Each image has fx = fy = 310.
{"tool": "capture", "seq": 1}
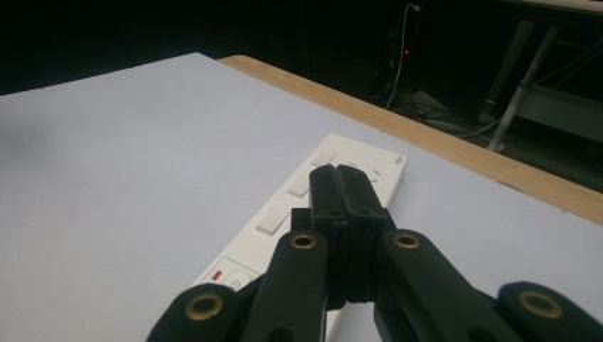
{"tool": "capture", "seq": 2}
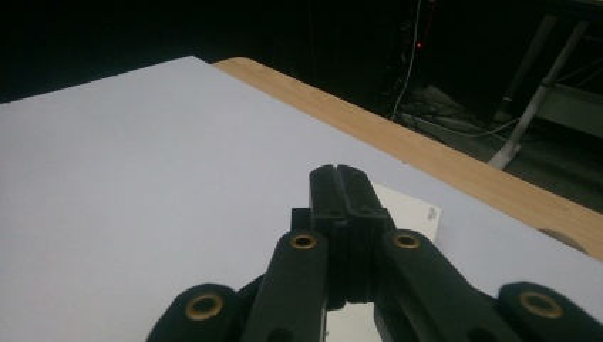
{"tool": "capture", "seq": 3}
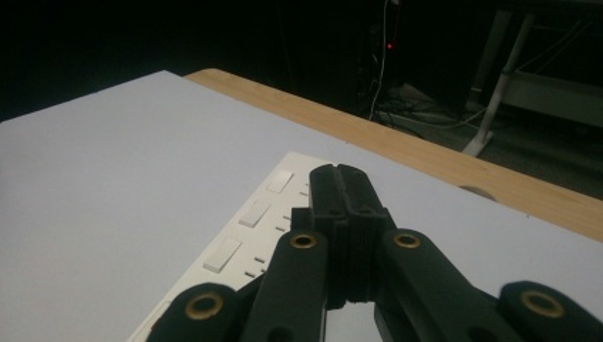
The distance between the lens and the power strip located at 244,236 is nine inches.
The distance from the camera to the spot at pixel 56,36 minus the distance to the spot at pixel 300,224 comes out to twenty-two inches.
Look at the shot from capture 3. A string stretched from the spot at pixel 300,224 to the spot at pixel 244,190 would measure nine inches.
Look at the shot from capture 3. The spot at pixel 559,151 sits sixty-four inches from the camera.
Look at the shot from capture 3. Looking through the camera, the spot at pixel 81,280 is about nine inches away.
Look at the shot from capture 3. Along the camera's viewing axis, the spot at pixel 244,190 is twelve inches out.
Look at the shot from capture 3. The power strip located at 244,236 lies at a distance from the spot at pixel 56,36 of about twenty-eight inches.
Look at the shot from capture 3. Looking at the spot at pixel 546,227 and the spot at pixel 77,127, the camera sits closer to the spot at pixel 546,227.
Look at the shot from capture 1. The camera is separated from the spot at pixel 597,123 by fifty-two inches.
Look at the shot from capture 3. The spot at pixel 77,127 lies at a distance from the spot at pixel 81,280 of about eleven inches.
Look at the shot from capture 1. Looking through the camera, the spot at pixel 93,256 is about nine inches away.
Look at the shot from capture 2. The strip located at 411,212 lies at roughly nine inches from the camera.
